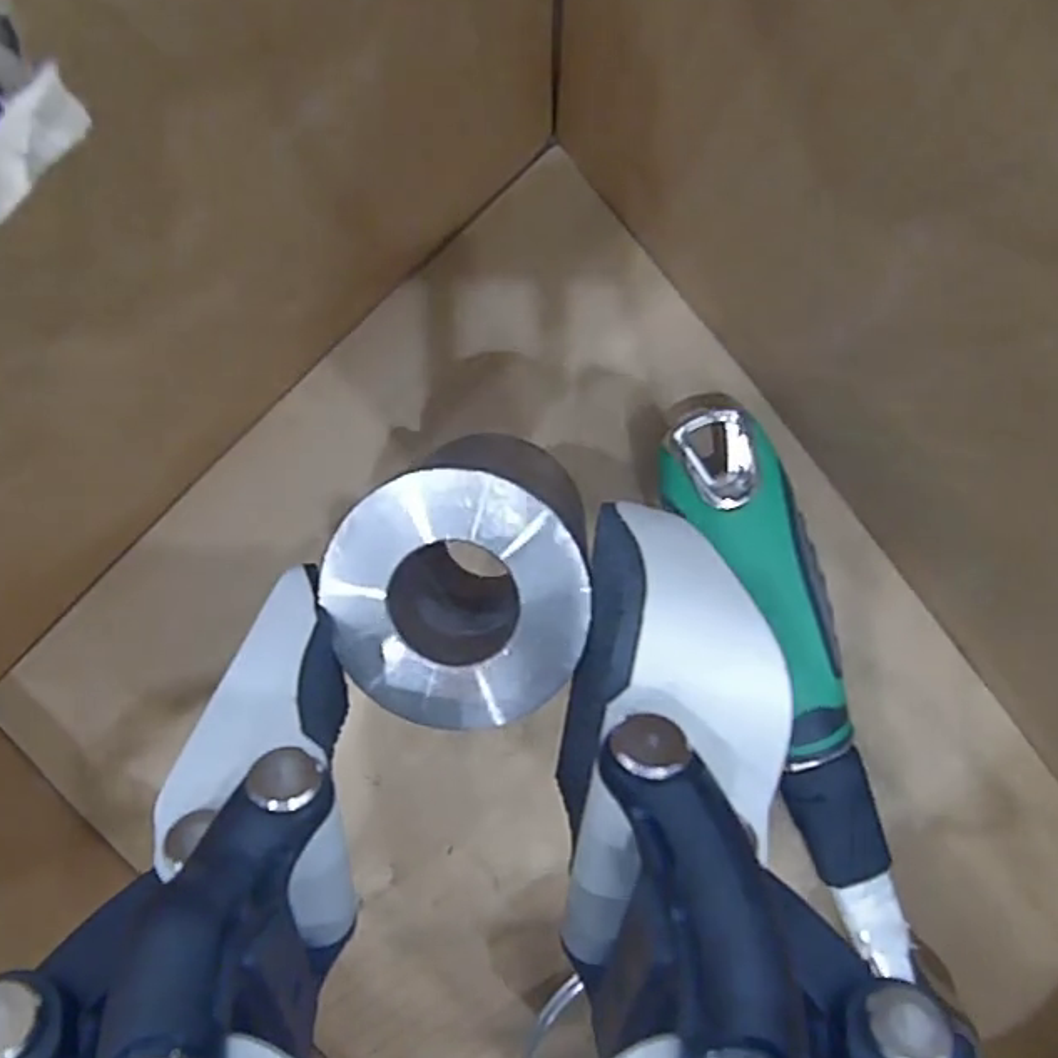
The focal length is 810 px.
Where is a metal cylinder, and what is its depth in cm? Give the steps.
Position in the image: (513, 679)
Edge pixels: (318, 596), (589, 596)
Size in the image = 589 - 318 = 271 px
Real size ~ 3.7 cm
Distance = focal length * real size / size in the image = 810 * 3.7 / 271 = 11.1 cm
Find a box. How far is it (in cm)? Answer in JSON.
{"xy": [864, 156], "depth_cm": 8.4}
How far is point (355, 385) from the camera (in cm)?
20.2
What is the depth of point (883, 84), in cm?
7.2
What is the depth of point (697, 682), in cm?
8.8
